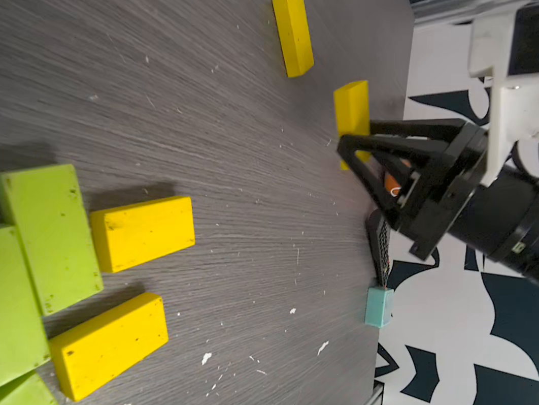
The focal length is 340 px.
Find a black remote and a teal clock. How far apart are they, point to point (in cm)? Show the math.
Black remote: pixel (379, 244), depth ≈ 56.7 cm
Teal clock: pixel (379, 308), depth ≈ 59.0 cm
Difference in the image plane ≈ 10.5 cm
Depth difference = 59.0 - 56.7 = 2.3 cm
Total distance = √(difference in the image plane² + depth difference²) = √(10.5² + 2.3²) = 10.7 cm
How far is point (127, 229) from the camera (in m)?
0.184
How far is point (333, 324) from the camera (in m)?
0.482
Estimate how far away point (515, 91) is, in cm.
19.2
